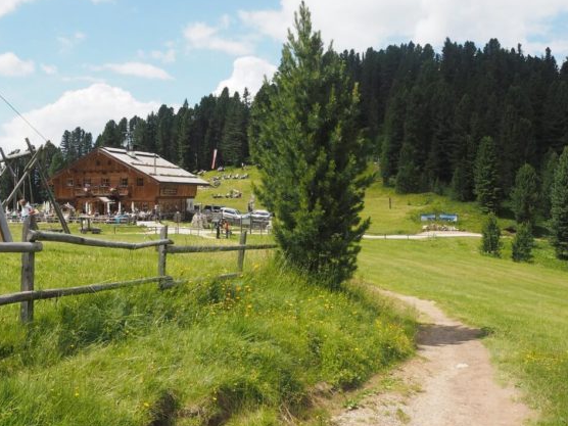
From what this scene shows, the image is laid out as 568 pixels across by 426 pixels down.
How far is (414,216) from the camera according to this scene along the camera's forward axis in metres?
75.3

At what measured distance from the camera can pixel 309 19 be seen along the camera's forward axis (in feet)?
45.7

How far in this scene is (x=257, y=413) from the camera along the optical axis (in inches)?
274

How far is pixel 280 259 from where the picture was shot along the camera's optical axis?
44.1 ft

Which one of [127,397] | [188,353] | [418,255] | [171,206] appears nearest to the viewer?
[127,397]

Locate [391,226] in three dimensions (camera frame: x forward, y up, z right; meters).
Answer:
(69.78, -1.78, 14.72)

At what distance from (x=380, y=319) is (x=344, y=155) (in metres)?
4.29

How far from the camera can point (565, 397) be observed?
29.8 feet

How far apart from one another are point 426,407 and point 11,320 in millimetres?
6606

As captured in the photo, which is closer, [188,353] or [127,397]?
[127,397]

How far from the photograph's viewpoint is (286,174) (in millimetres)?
13309

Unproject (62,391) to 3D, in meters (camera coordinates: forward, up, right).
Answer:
(5.54, -1.93, -2.40)

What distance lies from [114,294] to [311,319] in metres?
3.95

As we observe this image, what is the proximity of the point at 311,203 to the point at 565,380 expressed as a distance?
263 inches

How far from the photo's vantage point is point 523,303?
74.5 feet

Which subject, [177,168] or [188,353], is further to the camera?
[177,168]

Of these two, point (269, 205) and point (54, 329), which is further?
point (269, 205)

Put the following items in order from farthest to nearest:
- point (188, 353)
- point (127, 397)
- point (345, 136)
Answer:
point (345, 136)
point (188, 353)
point (127, 397)

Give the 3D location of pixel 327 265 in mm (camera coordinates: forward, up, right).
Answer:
(13494, -1369, 1145)

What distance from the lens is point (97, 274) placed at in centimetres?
1053

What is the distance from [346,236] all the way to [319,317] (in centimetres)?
339

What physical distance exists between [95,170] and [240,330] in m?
62.9

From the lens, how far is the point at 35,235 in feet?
23.2
